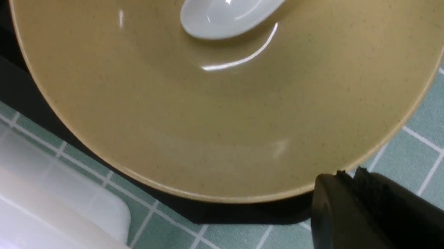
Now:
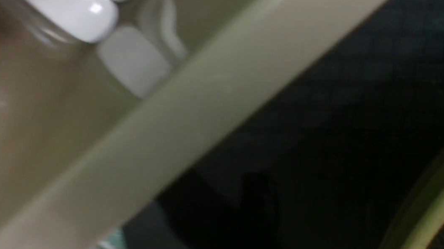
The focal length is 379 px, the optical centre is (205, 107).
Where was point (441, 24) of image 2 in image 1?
out of view
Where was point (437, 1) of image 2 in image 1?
out of view
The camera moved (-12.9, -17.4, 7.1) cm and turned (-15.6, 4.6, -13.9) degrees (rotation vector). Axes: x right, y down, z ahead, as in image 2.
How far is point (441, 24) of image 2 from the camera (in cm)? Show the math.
Same point in image 1: out of view, so can't triangulate
Estimated depth ≈ 15.3 cm
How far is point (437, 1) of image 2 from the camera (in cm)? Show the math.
Same point in image 1: out of view, so can't triangulate
Estimated depth ≈ 15.0 cm
